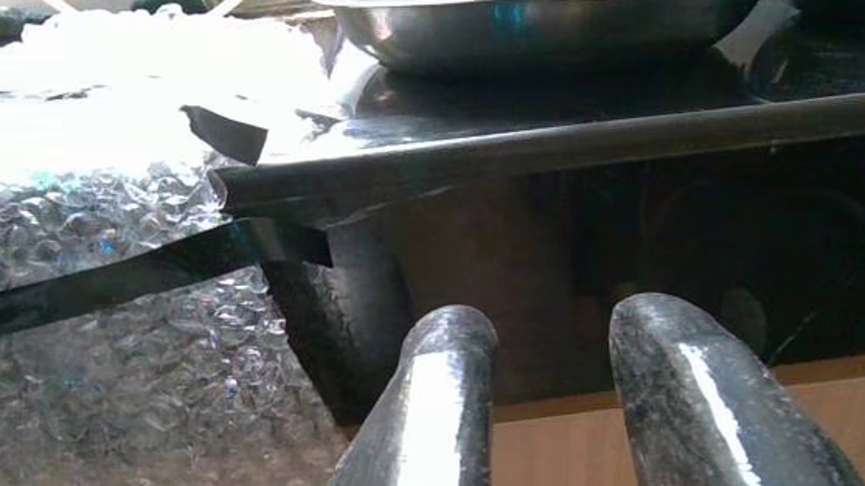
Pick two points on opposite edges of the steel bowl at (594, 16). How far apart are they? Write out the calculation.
Actual size ≈ 15.4 cm
Edge pixels: (341, 27), (750, 10)
Apparent size = √((750 - 341)² + (27 - 10)²) = 409 px
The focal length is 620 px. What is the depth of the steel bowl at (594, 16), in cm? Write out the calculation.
Depth = focal length × actual size / apparent size = 620 × 15.4 / 409 = 23.3 cm
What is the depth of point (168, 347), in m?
0.169
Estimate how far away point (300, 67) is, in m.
0.211
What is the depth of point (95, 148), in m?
0.162
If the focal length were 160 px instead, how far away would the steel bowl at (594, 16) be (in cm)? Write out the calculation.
Depth = focal length × actual size / apparent size = 160 × 15.4 / 409 = 6.0 cm
